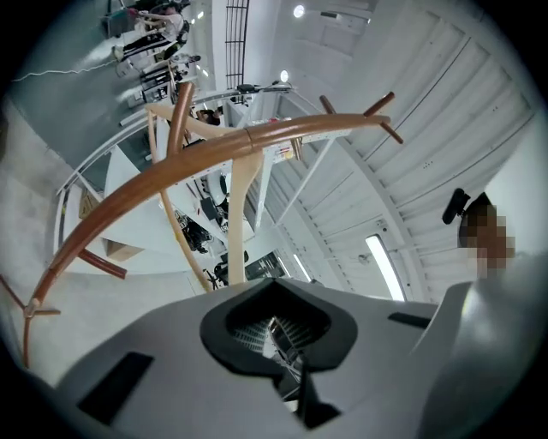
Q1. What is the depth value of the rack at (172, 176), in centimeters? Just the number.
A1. 11.2

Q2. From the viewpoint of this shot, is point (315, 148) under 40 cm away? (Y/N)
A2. N

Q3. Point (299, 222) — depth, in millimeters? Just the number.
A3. 3481

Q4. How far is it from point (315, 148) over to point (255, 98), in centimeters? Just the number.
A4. 49.1

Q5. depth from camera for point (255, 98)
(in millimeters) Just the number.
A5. 598

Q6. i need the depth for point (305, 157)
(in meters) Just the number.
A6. 0.908

